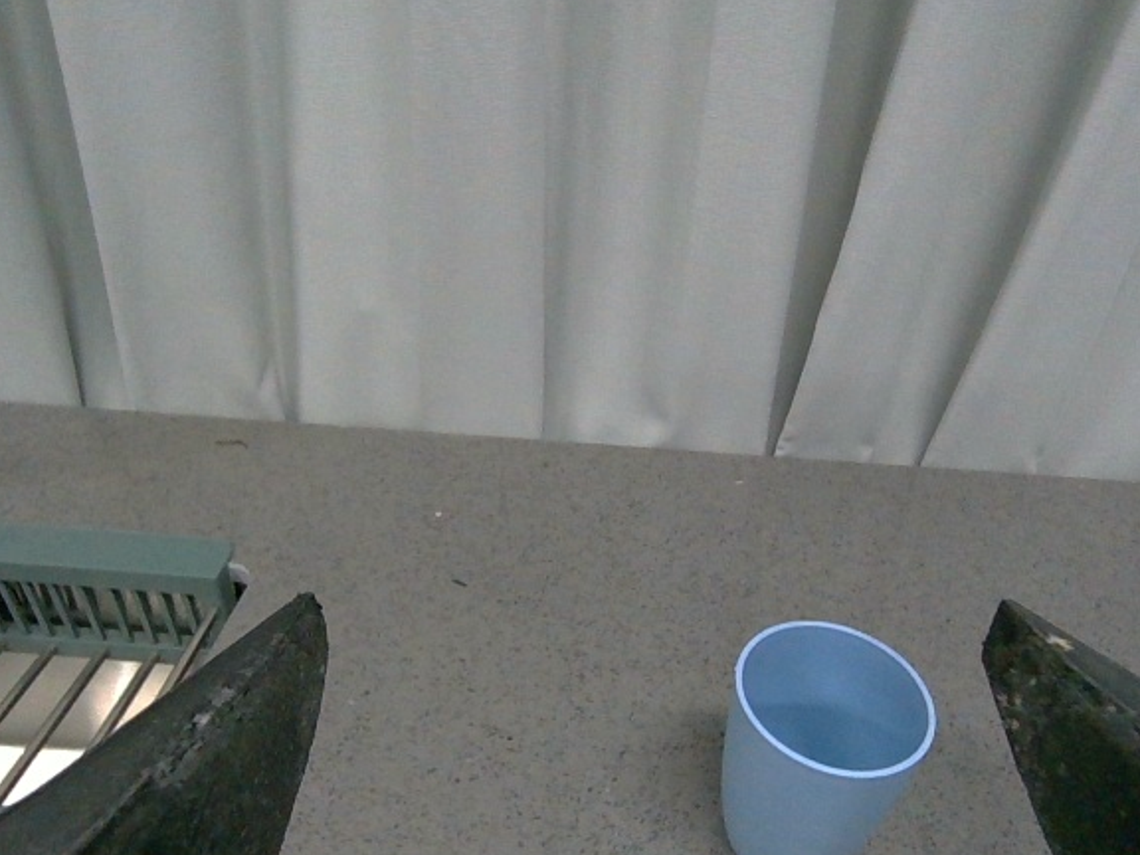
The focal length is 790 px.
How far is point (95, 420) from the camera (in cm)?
64.7
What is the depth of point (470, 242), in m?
0.57
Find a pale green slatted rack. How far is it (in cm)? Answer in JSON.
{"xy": [95, 596], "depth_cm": 48.2}
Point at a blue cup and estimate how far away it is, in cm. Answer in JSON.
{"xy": [830, 719], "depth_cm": 36.4}
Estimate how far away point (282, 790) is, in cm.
8.8
